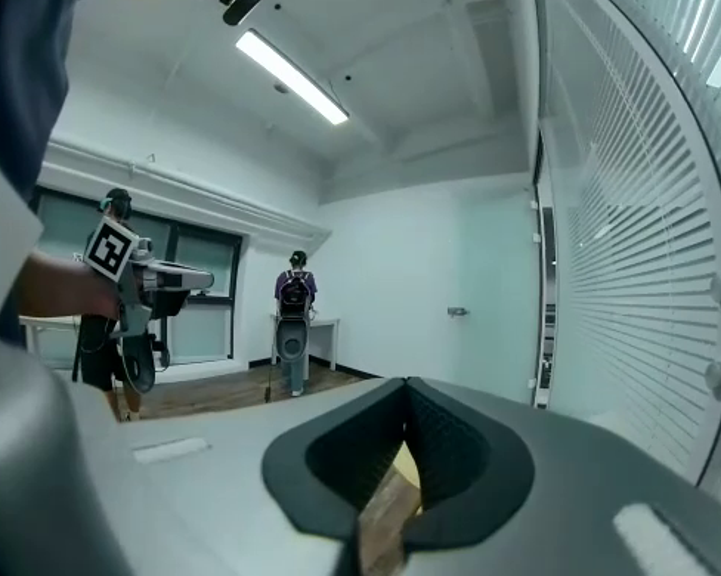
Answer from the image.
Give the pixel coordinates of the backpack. (296,291)
